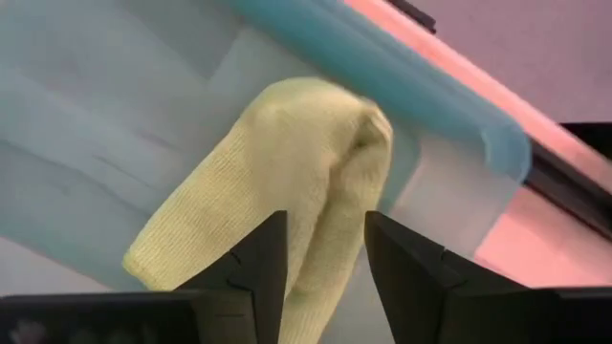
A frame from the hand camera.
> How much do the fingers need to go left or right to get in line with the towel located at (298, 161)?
left 0.013 m
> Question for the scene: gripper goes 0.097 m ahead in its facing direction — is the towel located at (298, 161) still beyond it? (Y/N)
N
